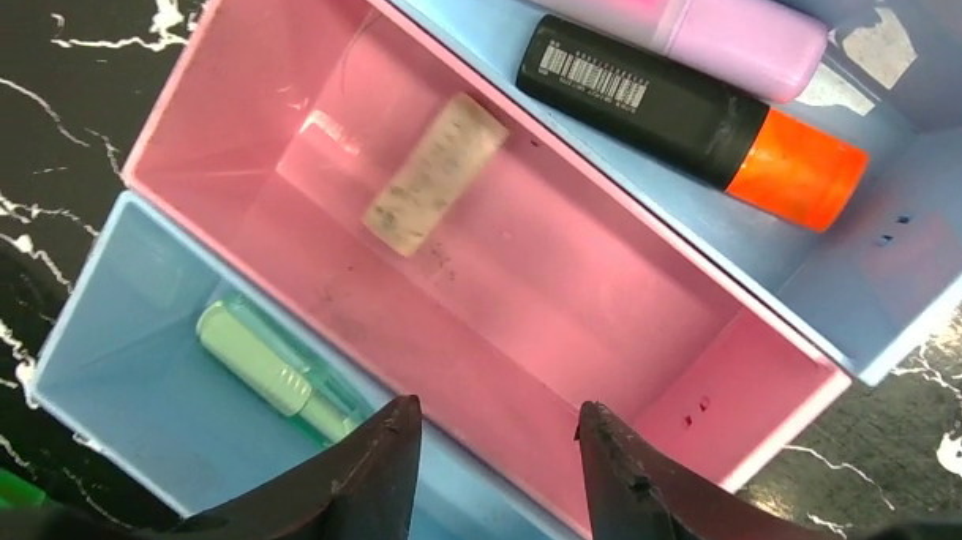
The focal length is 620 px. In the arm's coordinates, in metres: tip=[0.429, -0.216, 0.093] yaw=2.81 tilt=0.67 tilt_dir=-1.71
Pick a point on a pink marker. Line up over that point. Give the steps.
Pink marker: at (654, 2)
Where the gripper would land: (532, 344)
Error right in the image ≈ 0.035 m
Error up in the image ≈ 0.106 m
Image right, in the arm's axes = (cos(yaw), sin(yaw)) = (cos(2.81), sin(2.81)) = (-0.946, 0.326)
Image up, in the arm's axes = (-sin(yaw), cos(yaw)) = (-0.326, -0.946)
Move = error right · image right + error up · image up = 0.035 · (-0.946, 0.326) + 0.106 · (-0.326, -0.946) = (-0.068, -0.089) m
New position = tip + move = (0.429, -0.216) + (-0.068, -0.089) = (0.361, -0.305) m
Distance to move = √((-0.068)² + (-0.089)²) = 0.112 m
Lined up to begin with (within 0.02 m)? 0.112 ≥ 0.02, so no
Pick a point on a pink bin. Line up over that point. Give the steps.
Pink bin: at (548, 297)
Where the gripper would land: (532, 344)
Error right in the image ≈ 0.006 m
Error up in the image ≈ 0.018 m
Image right, in the arm's axes = (cos(yaw), sin(yaw)) = (cos(2.81), sin(2.81)) = (-0.946, 0.326)
Image up, in the arm's axes = (-sin(yaw), cos(yaw)) = (-0.326, -0.946)
Move = error right · image right + error up · image up = 0.006 · (-0.946, 0.326) + 0.018 · (-0.326, -0.946) = (-0.012, -0.015) m
New position = tip + move = (0.429, -0.216) + (-0.012, -0.015) = (0.417, -0.231) m
Distance to move = √((-0.012)² + (-0.015)²) = 0.019 m
Lined up to begin with (within 0.02 m)? 0.019 < 0.02, so yes
